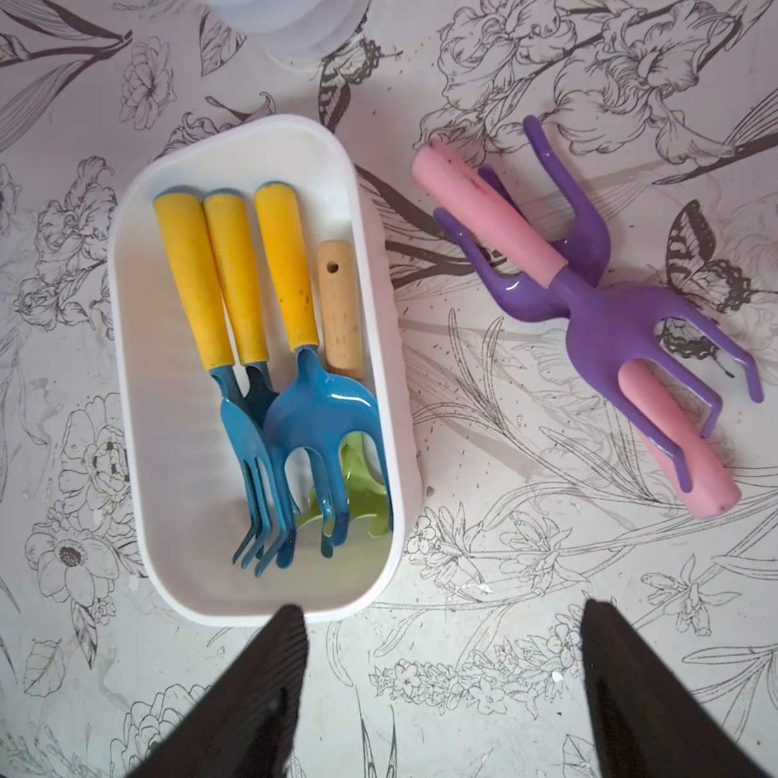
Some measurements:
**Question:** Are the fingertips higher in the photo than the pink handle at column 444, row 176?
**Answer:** No.

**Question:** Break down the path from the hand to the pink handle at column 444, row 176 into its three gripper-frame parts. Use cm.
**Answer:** It needs 0 centimetres to the left, 7 centimetres up and 19 centimetres forward.

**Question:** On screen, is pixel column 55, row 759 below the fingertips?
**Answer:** Yes.

